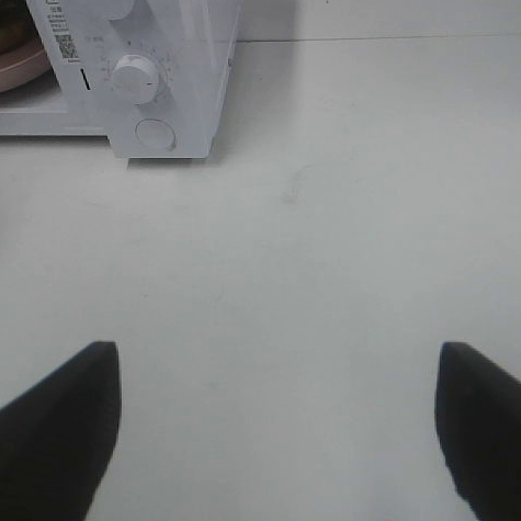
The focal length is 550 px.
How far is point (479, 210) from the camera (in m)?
0.485
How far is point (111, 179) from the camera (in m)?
0.537
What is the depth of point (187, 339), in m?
0.409
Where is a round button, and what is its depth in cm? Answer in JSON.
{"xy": [134, 76], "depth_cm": 44.5}
